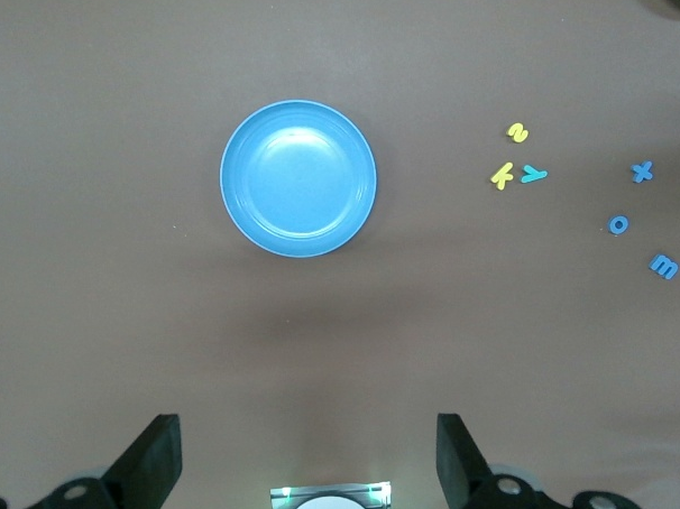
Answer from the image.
Is the blue plate at [300, 179] nearer than 94 centimeters to the camera or not?
Options: Yes | No
Yes
Need depth of the surface at [282, 111] from the camera.
Options: 37 centimeters | 54 centimeters
54 centimeters
What's the camera depth reading for the surface at [1, 405]?
Options: 65 centimeters | 241 centimeters | 125 centimeters
65 centimeters
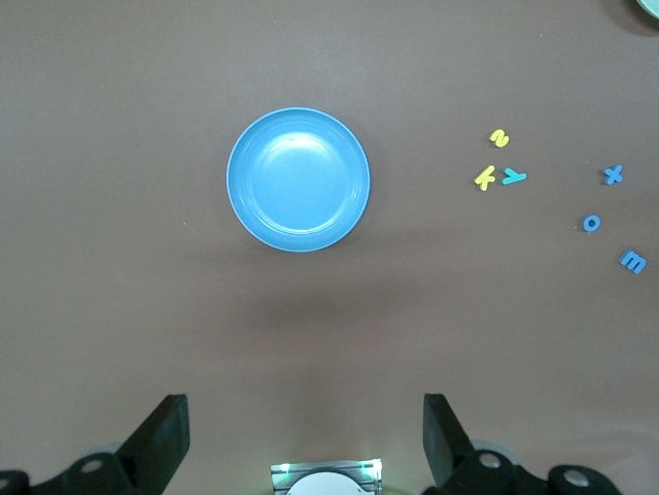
Is the blue plate at [299, 180] nearer than 100 centimeters to the camera or not?
Options: No | Yes
Yes
Need depth of the surface at [634, 118] from the camera.
Options: 56 centimeters | 90 centimeters
56 centimeters
What's the camera depth reading for the surface at [185, 26]?
Options: 102 centimeters | 52 centimeters
52 centimeters
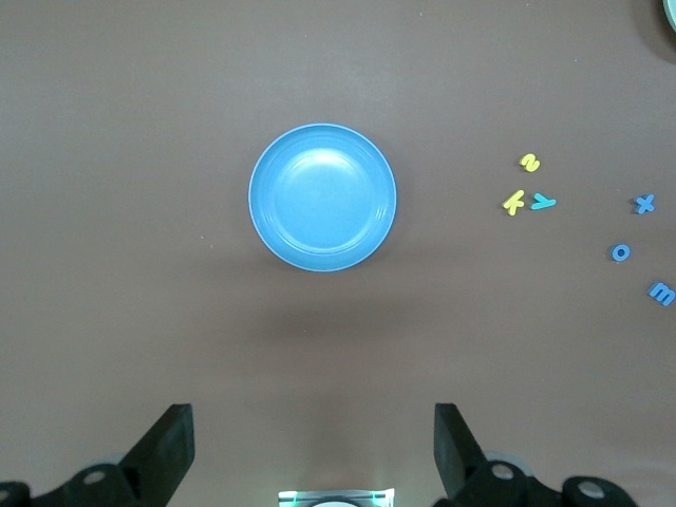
Is the blue plate at [323, 196] nearer than 84 centimeters to the camera or not?
Options: Yes | No
Yes
Need depth of the surface at [469, 35] from the camera.
Options: 110 centimeters | 231 centimeters | 53 centimeters
53 centimeters
What's the camera depth reading for the surface at [22, 380]?
Options: 63 centimeters | 31 centimeters
63 centimeters
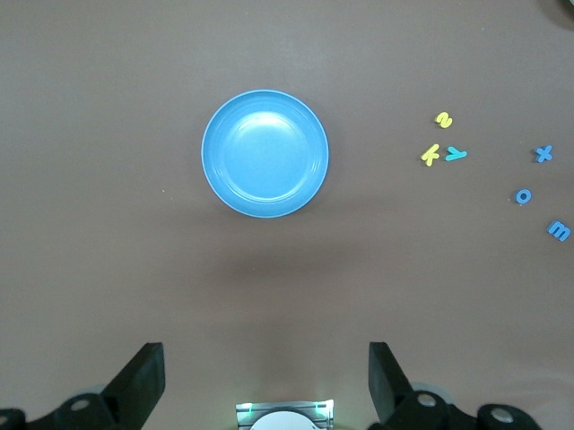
Is the surface at [367, 379] nearer than 100 centimeters to the camera or not?
Options: Yes | No
Yes
Need depth of the surface at [318, 81] from the camera.
Options: 36 centimeters | 54 centimeters | 24 centimeters
54 centimeters
What's the camera depth reading for the blue plate at [264, 151]?
Options: 85 centimeters | 56 centimeters | 196 centimeters | 129 centimeters
56 centimeters
